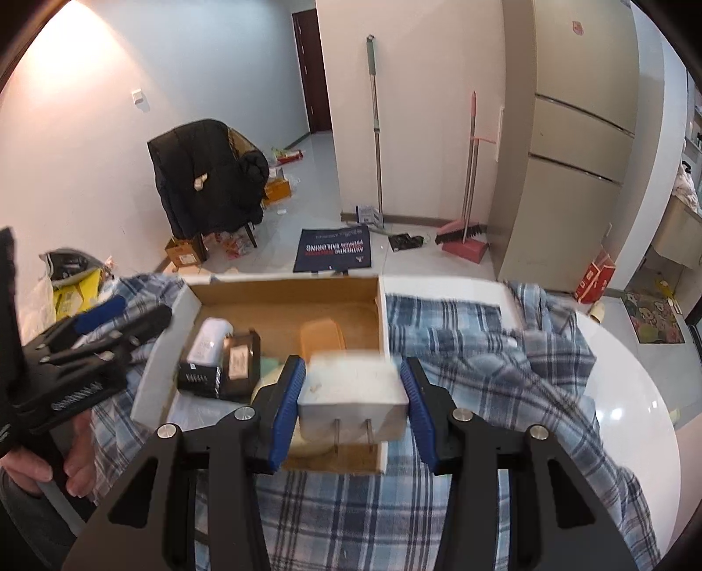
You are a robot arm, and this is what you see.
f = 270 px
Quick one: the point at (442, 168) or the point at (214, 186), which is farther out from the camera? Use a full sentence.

Between the point at (214, 186) and the point at (442, 168), the greater distance from the camera belongs to the point at (442, 168).

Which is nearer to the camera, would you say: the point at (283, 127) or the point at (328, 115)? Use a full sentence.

Of the point at (283, 127) and the point at (328, 115), the shallower in depth is the point at (283, 127).

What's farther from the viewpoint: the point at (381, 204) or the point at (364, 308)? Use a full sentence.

Seen from the camera, of the point at (381, 204) and the point at (364, 308) the further one is the point at (381, 204).

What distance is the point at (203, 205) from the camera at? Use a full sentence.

The photo places the point at (203, 205) at a depth of 122 cm.

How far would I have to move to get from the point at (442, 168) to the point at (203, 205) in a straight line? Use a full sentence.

The real-world distance between the point at (442, 168) and the point at (203, 205) is approximately 131 cm.

